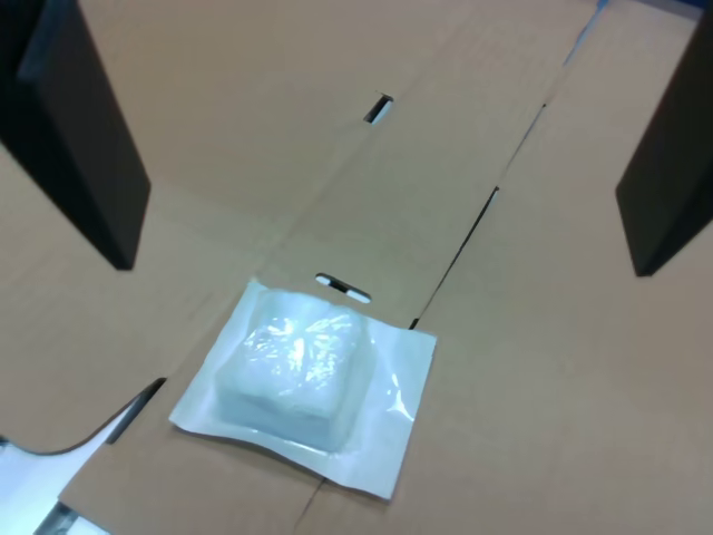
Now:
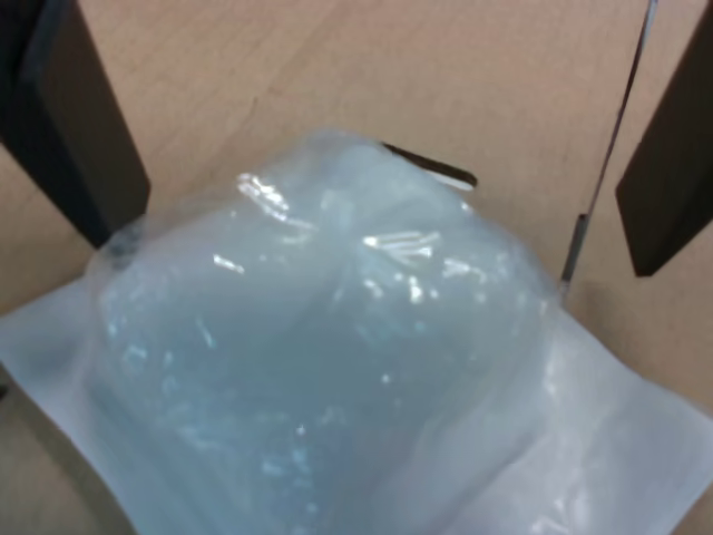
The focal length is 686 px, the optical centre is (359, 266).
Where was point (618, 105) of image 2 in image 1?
[453, 260]
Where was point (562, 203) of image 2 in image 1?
[408, 313]
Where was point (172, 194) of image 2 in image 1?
[231, 299]
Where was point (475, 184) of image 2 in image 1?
[370, 300]
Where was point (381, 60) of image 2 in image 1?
[338, 228]
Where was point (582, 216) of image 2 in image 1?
[415, 319]
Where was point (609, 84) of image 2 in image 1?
[452, 247]
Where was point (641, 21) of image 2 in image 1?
[483, 208]
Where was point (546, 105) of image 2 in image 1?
[416, 258]
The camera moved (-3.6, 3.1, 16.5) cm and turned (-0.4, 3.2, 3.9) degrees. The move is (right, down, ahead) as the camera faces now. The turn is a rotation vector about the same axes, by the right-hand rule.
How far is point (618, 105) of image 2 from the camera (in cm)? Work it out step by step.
Match in image 1: (453, 260)
Lens distortion: small
With the camera's turn undone = (453, 260) rotated by (0.4, -3.2, -3.9) degrees = (413, 250)
Parallax in x = 413 - 618 = -205 px
Pixels from centre = 413 - 359 = 54 px
Depth = (focal length * move right - pixels from centre * move ahead) / parallax = (686 * (-3.6) - 54 * 16.5) / (-205) = (-2469.6 - 891) / (-205) = -3360.6 / (-205) = 16.4 cm
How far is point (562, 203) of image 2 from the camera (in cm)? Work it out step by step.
Match in image 1: (408, 313)
Lens distortion: small
With the camera's turn undone = (408, 313) rotated by (0.4, -3.2, -3.9) degrees = (373, 306)
Parallax in x = 373 - 562 = -189 px
Pixels from centre = 373 - 359 = 14 px
Depth = (focal length * move right - pixels from centre * move ahead) / parallax = (686 * (-3.6) - 14 * 16.5) / (-189) = (-2469.6 - 231) / (-189) = -2700.6 / (-189) = 14.3 cm
